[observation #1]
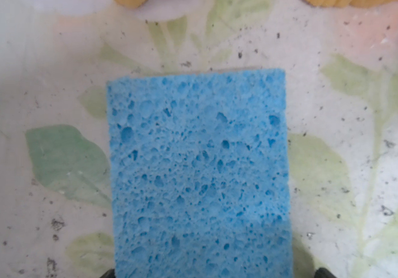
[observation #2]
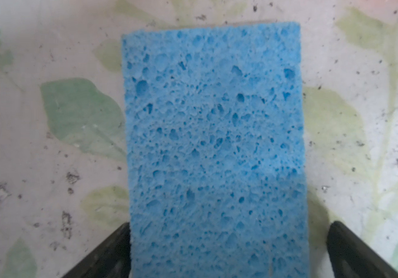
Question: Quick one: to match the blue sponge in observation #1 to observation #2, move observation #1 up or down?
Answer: up

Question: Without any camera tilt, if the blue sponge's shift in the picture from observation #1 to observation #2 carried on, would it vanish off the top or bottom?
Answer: top

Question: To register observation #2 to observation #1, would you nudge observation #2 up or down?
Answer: down

